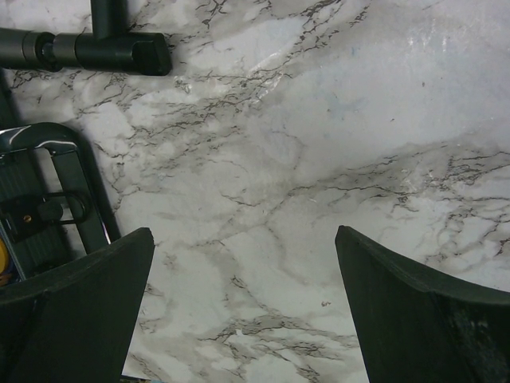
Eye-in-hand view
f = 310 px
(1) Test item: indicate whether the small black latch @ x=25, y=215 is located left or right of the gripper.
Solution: Left.
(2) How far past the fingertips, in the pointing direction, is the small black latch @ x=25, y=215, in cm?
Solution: Around 6.2 centimeters.
